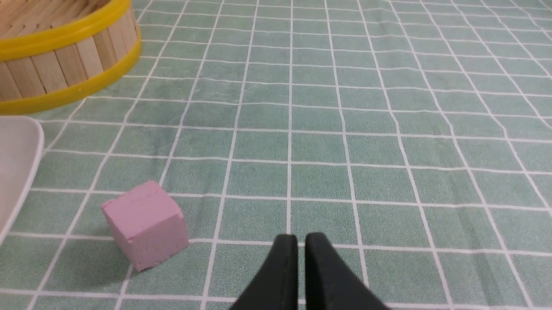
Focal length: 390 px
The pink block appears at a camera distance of 22 centimetres.
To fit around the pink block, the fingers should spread 4 centimetres.
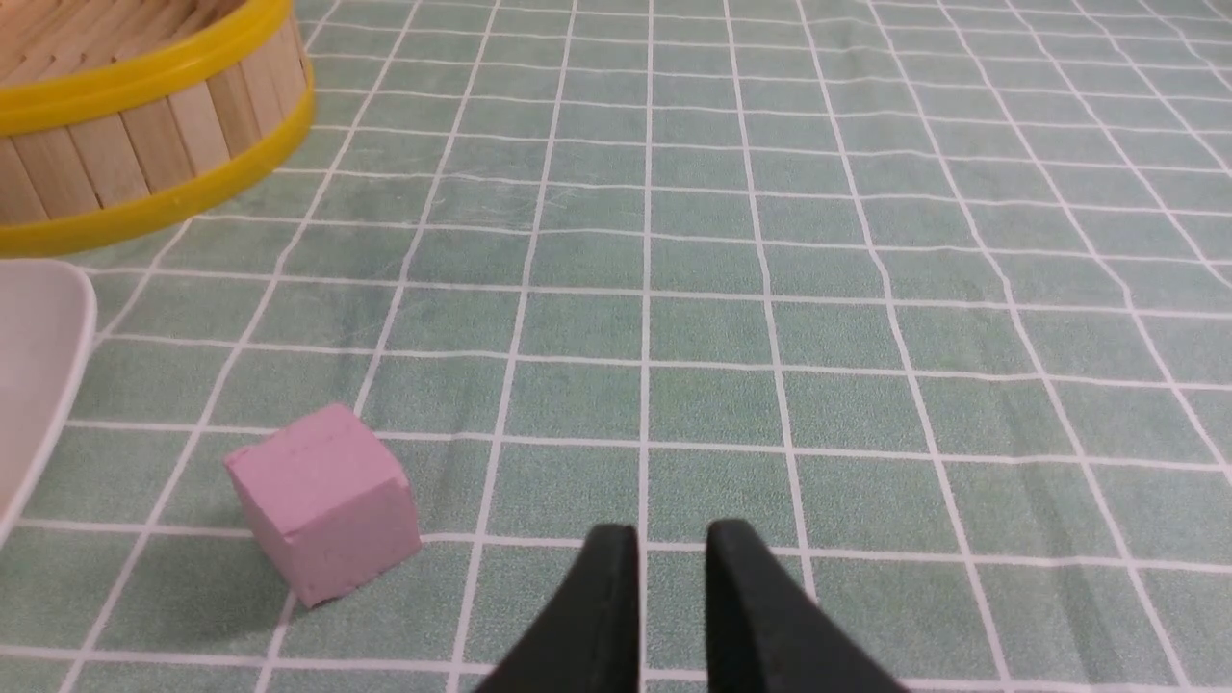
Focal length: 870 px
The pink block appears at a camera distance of 22 centimetres.
